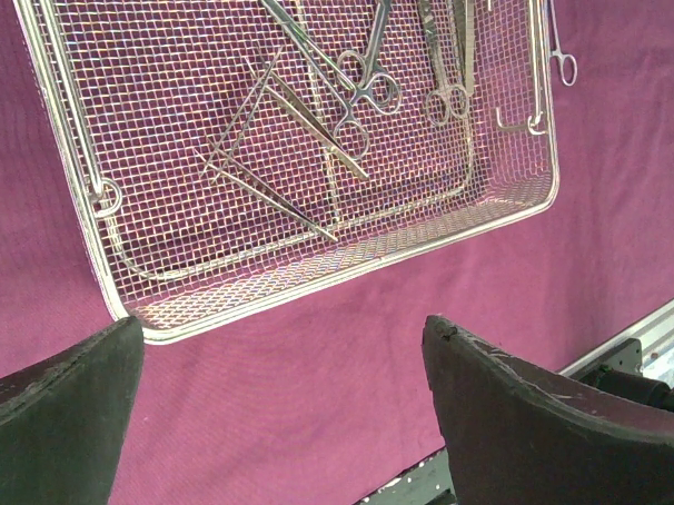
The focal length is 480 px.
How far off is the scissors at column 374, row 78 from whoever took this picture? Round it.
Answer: 35 cm
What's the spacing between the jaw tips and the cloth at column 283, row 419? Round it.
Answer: 21 cm
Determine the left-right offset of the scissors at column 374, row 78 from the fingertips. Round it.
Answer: 7 cm right
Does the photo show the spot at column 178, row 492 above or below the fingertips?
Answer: below
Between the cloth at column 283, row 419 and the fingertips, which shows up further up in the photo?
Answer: the fingertips
